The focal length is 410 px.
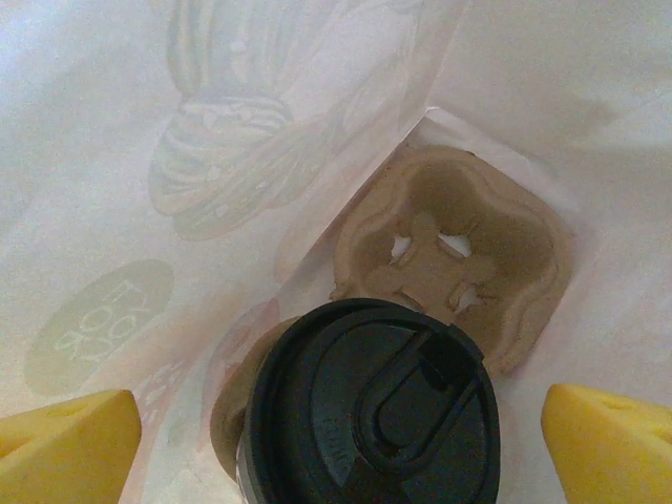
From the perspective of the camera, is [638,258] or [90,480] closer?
[90,480]

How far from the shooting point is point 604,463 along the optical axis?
7.4 centimetres

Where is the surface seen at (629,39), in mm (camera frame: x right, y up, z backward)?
(192, 140, -267)

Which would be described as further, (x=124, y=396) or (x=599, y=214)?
(x=599, y=214)

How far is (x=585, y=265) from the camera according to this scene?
0.839 ft

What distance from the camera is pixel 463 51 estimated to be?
269mm

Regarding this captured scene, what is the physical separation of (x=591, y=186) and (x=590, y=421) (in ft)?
0.745

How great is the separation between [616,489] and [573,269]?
0.694 ft

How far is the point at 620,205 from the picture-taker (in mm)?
258

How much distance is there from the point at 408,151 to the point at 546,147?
0.089 meters

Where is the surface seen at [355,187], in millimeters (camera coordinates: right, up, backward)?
(11, 41, -259)

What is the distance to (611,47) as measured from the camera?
10.51 inches

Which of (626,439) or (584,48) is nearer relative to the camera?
(626,439)

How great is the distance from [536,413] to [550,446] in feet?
0.609

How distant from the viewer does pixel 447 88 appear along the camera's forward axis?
0.875 feet

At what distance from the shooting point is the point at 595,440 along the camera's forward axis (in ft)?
0.251

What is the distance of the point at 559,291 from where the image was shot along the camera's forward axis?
253mm

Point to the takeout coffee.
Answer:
[368,415]

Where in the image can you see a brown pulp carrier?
(462, 252)
